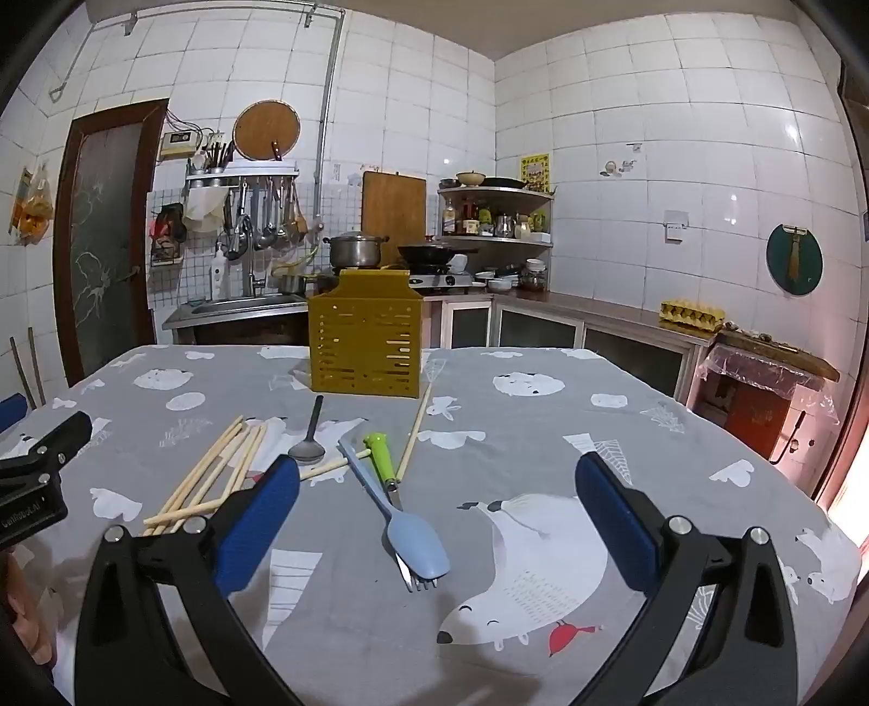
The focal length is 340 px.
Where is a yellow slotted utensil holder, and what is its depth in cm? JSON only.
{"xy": [365, 339], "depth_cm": 42.8}
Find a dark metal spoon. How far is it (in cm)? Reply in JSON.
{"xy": [309, 434], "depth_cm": 32.7}
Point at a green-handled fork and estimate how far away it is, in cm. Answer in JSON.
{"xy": [388, 467], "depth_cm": 27.6}
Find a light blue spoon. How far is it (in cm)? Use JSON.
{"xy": [396, 516], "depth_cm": 21.2}
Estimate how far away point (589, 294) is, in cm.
185.4
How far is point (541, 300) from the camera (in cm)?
158.2
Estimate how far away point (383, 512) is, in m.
0.232
